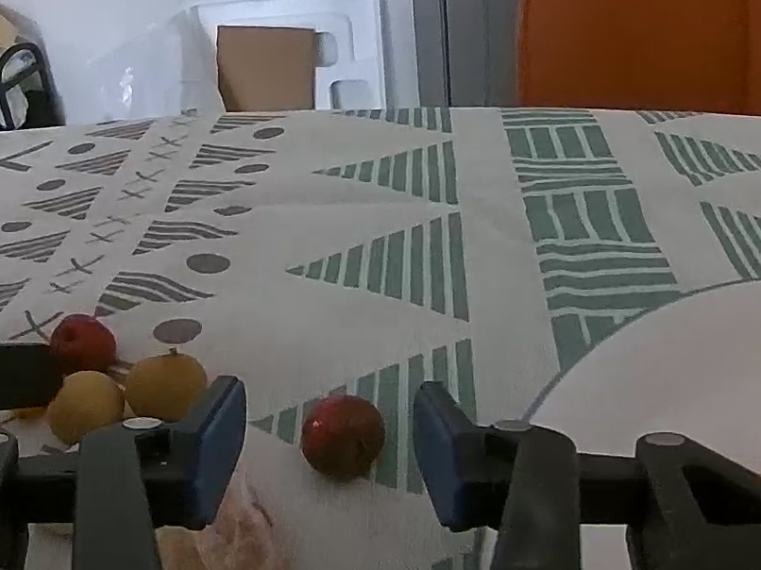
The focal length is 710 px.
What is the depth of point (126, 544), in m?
0.065
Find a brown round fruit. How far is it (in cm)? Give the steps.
Pixel: (346, 429)
Edges: (303, 425), (381, 449)
Apparent size = √((381 - 303)² + (449 - 425)²) = 82 px
Actual size ≈ 2.4 cm
Distance = focal length × actual size / apparent size = 710 × 2.4 / 82 = 20.8 cm
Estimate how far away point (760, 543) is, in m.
0.058
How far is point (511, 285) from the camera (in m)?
0.266
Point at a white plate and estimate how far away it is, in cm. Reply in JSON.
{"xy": [734, 366], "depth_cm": 18.2}
